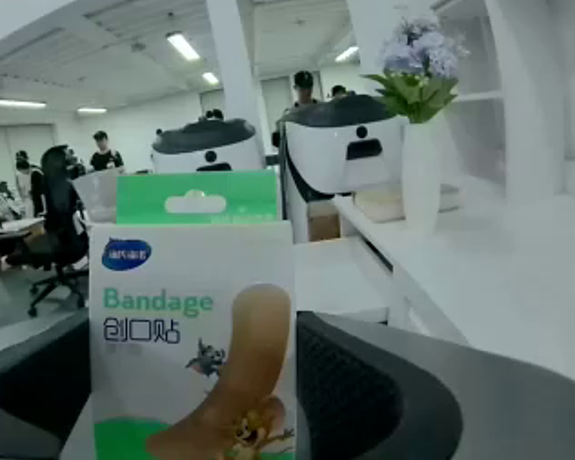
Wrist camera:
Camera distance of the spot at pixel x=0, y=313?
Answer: ~136 cm
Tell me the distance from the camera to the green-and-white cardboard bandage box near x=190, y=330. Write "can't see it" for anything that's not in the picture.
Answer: ~8 cm
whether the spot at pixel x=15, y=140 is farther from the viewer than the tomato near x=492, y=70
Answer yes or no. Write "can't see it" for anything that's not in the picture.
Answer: can't see it
